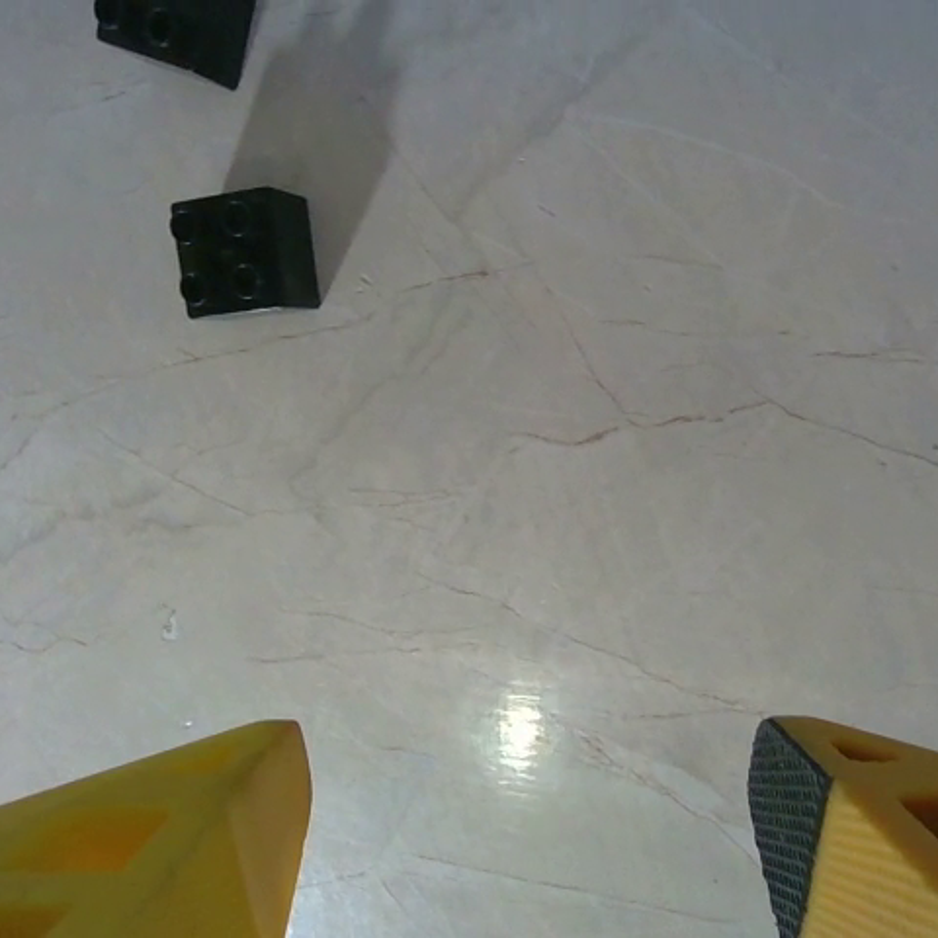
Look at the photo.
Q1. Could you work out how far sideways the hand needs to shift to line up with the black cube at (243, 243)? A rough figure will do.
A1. It comes to 7 cm to the left.

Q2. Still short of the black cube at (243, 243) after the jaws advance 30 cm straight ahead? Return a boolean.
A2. False

